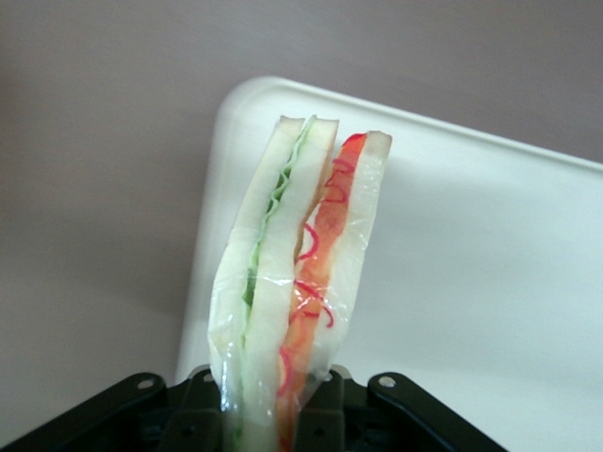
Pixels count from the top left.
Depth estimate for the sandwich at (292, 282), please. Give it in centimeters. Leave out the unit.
12.2
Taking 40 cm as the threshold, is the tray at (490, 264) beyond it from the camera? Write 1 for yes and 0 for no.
0
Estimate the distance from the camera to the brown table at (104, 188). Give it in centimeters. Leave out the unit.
25.1
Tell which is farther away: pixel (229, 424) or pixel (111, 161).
pixel (111, 161)
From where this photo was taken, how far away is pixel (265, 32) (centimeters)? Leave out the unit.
21.6
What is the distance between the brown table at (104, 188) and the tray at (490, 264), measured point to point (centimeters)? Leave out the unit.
27.3
